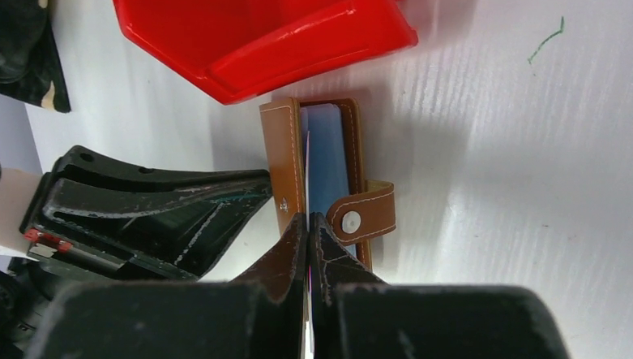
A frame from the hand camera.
I need the actual distance from the point at (182, 28) to the point at (157, 244), not the on-screen one.
A) 0.075m B) 0.123m
Answer: B
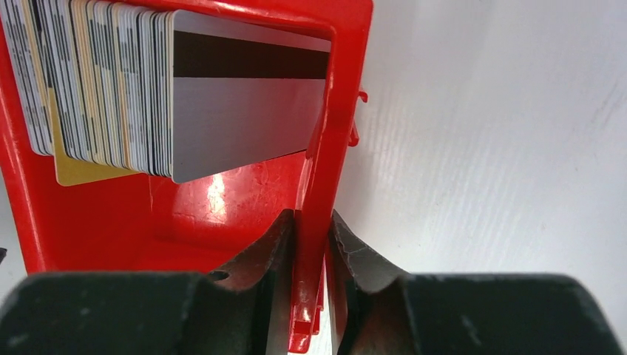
I need the actual distance from the point at (233, 181) to the point at (363, 250), not the on-screen one.
A) 0.119m B) 0.197m
Answer: A
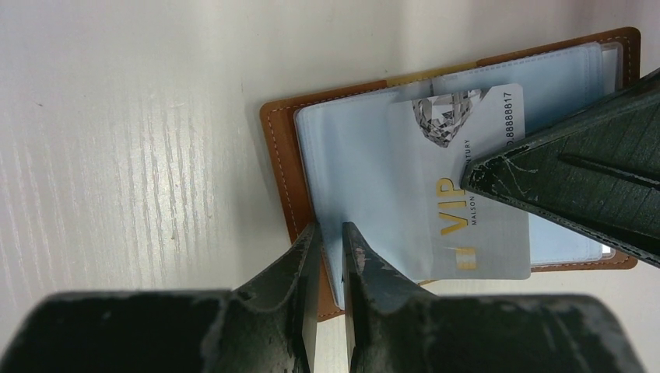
I need the actual distance from the point at (260, 31) to the point at (279, 113), not the on-screen one.
A) 0.033m B) 0.015m
Answer: A
